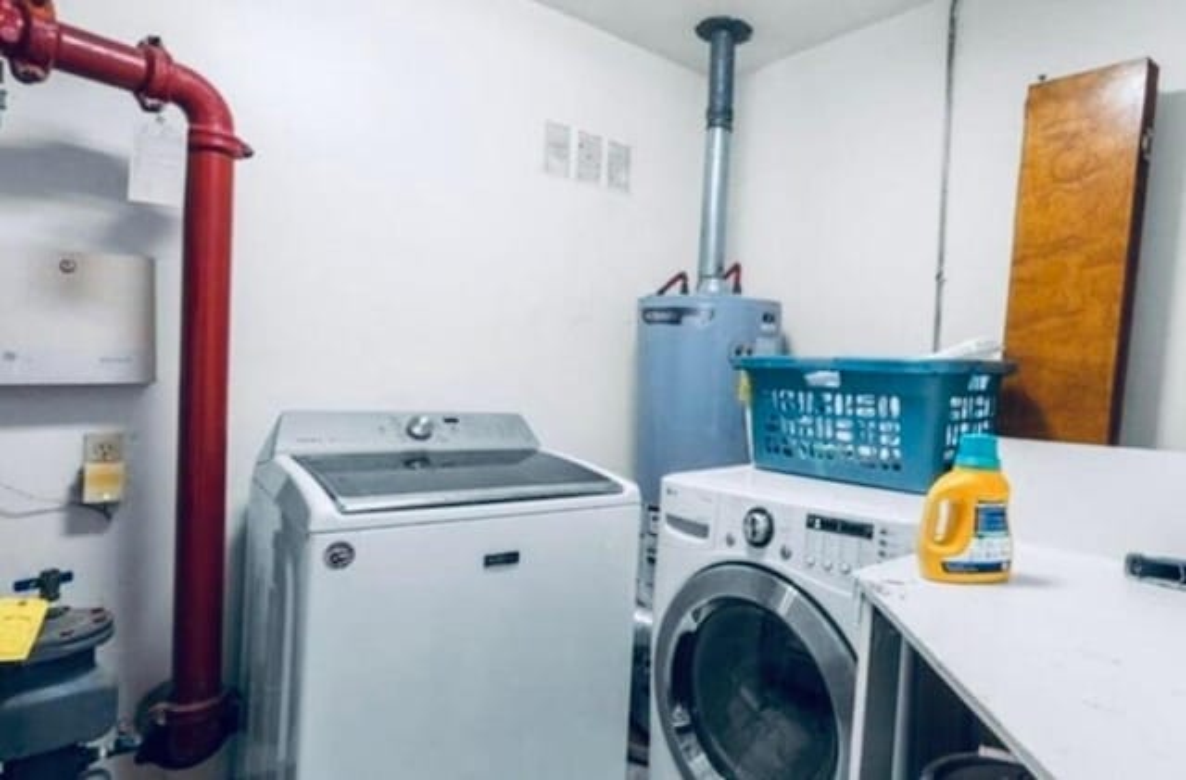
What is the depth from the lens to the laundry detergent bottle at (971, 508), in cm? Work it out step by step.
Edge pixels: (965, 434), (964, 584)
Physical size across the view ≈ 24.2 cm
Apparent size = sqrt((965 - 964)^2 + (584 - 434)^2) = 150 px
Focal length ≈ 730 px
Distance from the camera = focal length * physical size / apparent size = 730 * 24.2 / 150 = 117.8 cm
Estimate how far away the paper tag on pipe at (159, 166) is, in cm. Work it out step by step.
Edge pixels: (161, 112), (155, 206)
Physical size across the view ≈ 20.4 cm
Apparent size = sqrt((161 - 155)^2 + (206 - 112)^2) = 94 px
Distance from the camera = focal length * physical size / apparent size = 730 * 20.4 / 94 = 158.4 cm
